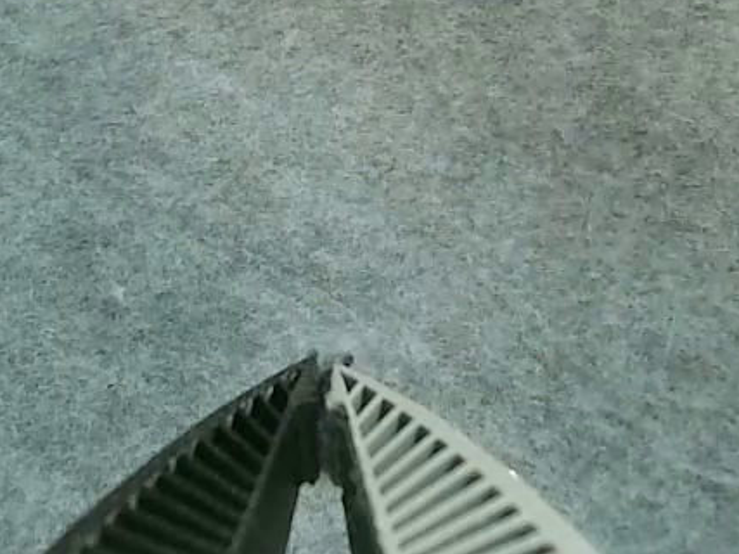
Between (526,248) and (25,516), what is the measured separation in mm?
160

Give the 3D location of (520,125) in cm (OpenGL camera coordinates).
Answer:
(5.0, 5.1, -26.4)

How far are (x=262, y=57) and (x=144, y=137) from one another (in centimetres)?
5.0

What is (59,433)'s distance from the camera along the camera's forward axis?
0.21m

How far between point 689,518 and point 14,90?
241 mm

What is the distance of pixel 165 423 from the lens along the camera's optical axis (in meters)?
0.21

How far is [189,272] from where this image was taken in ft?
0.76

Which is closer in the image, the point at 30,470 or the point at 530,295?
the point at 30,470

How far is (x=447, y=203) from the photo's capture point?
24.8 centimetres

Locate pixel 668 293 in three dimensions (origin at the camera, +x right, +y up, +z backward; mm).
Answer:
(90, -5, -240)

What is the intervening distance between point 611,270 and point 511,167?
4.6cm

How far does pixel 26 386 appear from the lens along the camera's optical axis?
0.697ft

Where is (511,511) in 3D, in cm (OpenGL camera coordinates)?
(1.7, -2.8, -9.3)

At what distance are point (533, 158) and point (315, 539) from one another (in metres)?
0.14

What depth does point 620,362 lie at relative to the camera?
0.749ft

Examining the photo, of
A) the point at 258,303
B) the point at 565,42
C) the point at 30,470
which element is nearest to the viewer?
the point at 30,470

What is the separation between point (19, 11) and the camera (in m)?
0.27

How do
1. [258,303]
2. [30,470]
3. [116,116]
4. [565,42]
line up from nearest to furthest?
[30,470]
[258,303]
[116,116]
[565,42]

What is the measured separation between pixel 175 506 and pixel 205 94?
190 mm

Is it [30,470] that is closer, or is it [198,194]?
[30,470]

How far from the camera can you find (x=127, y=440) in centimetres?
20.8

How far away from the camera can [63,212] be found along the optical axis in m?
0.24

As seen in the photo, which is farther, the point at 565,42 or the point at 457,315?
the point at 565,42
